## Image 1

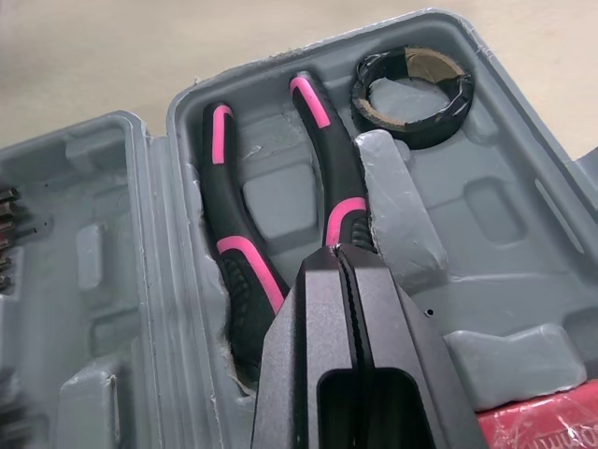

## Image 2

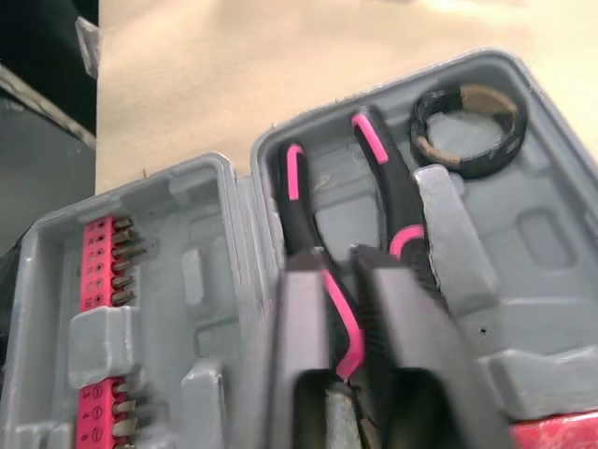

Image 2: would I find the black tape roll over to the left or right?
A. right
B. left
A. right
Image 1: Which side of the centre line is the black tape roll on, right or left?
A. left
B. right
B. right
